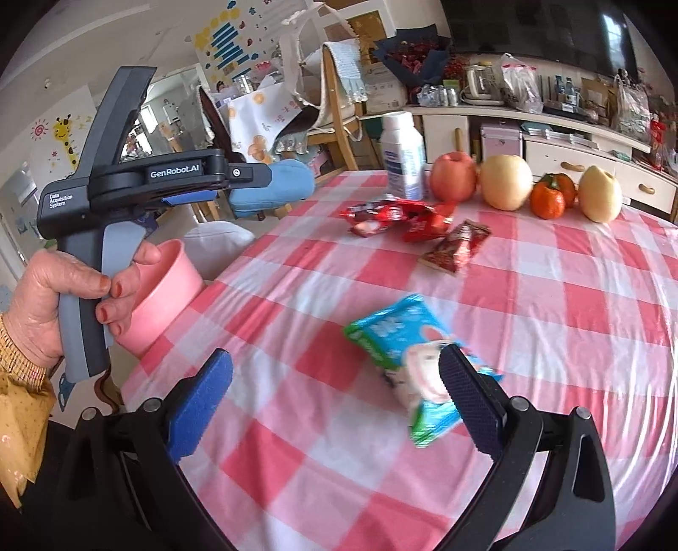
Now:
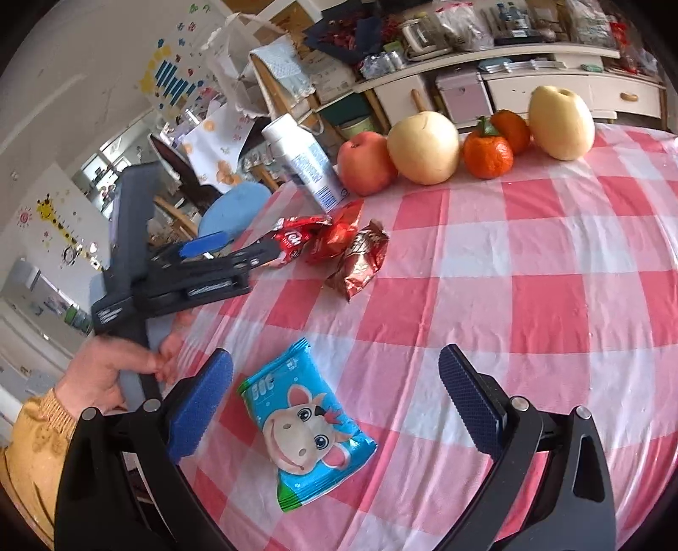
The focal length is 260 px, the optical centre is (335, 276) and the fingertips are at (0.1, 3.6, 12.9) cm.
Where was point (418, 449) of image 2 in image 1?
[520, 384]
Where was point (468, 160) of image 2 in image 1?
[534, 201]
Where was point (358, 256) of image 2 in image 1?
[463, 241]
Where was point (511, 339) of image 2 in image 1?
[567, 318]
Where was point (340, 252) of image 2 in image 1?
[443, 235]
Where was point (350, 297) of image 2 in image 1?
[455, 270]
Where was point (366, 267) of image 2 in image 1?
[468, 251]
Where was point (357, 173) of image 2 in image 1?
[452, 182]
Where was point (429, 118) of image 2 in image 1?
[520, 161]
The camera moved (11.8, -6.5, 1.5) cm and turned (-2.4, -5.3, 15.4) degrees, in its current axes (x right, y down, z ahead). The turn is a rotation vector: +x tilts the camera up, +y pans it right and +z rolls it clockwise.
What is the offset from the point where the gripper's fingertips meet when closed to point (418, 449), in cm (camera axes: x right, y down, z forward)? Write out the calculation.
In image 1: (520, 384)
Lens distortion: too large to triangulate
Depth ≈ 11.8 cm
Right of the camera ≈ 4.7 cm
Down from the camera ≈ 9.8 cm
From the fingertips = (right, down, depth) - fingertips = (4.7, 9.8, 11.8) - (0.1, 3.6, 12.9) = (4.6, 6.2, -1.1) cm
If I closed now, would that point be between the fingertips? no
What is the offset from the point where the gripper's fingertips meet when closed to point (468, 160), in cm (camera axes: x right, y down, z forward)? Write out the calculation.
In image 1: (534, 201)
Lens distortion: too large to triangulate
Depth ≈ 21.4 cm
Right of the camera ≈ 13.1 cm
Down from the camera ≈ -11.4 cm
From the fingertips = (right, down, depth) - fingertips = (13.1, -11.4, 21.4) - (0.1, 3.6, 12.9) = (13.0, -15.0, 8.5) cm
If I closed now, would that point be between the fingertips? no
